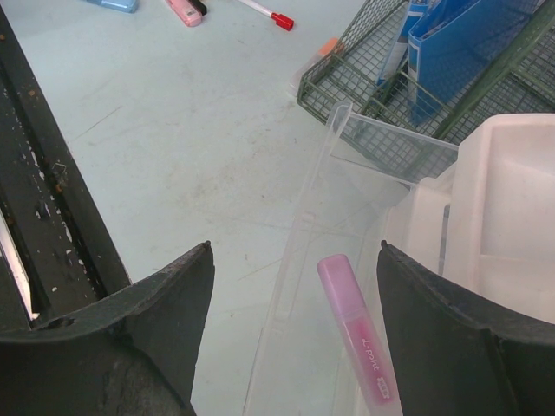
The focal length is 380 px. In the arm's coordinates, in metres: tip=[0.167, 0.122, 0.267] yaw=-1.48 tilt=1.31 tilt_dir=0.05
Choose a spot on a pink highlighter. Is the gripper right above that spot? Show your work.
Pink highlighter: pixel (370, 363)
Spot straight below the gripper: (253, 323)
Error right in the picture ~ 0.067 m
Error up in the picture ~ -0.041 m
Picture right, in the arm's axes = (cos(yaw), sin(yaw)) = (cos(-1.48), sin(-1.48)) = (0.091, -0.996)
Picture up, in the arm's axes = (-sin(yaw), cos(yaw)) = (0.996, 0.091)
Move = error right * picture right + error up * picture up = 0.067 * (0.091, -0.996) + (-0.041) * (0.996, 0.091) = (-0.035, -0.070) m
New position = tip + move = (0.167, 0.122) + (-0.035, -0.070) = (0.132, 0.052) m
Distance to move = sqrt((-0.035)**2 + (-0.070)**2) = 0.078 m
Lined up (within 0.02 m)? 0.078 >= 0.02, so no
